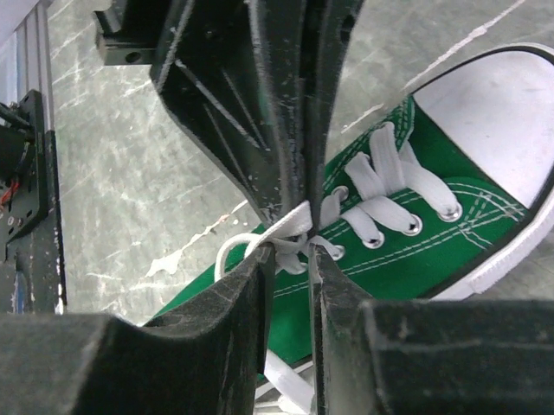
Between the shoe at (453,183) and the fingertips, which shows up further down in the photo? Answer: the fingertips
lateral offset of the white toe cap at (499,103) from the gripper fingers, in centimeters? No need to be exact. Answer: right by 8 cm
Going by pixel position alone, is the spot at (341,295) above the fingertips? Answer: no
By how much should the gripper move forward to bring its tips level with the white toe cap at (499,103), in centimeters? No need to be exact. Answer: 5 cm
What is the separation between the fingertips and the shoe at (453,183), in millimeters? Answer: 71 mm
